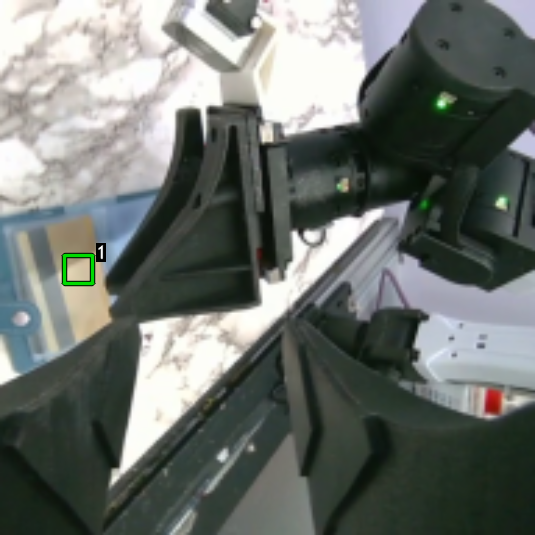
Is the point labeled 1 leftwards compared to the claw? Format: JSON {"value": true}
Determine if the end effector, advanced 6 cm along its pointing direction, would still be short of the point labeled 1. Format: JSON {"value": true}
